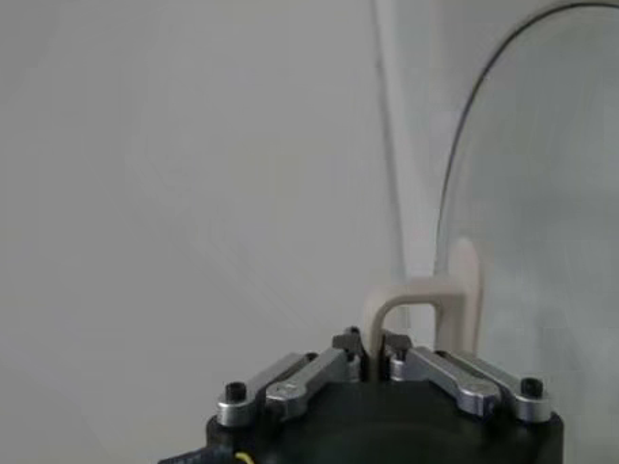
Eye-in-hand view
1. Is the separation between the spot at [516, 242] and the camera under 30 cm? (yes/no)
Yes
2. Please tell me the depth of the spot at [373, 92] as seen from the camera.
50.4 cm
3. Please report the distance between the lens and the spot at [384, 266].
53.5 cm
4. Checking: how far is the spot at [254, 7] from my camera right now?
48.4 cm
